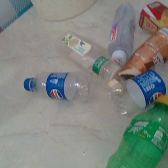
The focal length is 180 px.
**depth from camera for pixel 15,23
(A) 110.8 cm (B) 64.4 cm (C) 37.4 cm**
B

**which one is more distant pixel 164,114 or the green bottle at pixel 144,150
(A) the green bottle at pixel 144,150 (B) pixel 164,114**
B

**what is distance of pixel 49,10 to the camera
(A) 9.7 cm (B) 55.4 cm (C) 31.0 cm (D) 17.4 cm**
B

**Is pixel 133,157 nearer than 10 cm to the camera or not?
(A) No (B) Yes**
A

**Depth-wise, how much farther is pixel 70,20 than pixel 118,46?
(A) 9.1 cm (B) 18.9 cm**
B

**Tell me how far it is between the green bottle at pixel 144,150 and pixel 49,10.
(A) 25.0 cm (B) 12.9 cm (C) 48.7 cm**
C

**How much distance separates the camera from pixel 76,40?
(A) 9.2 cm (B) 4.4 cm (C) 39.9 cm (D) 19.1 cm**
C

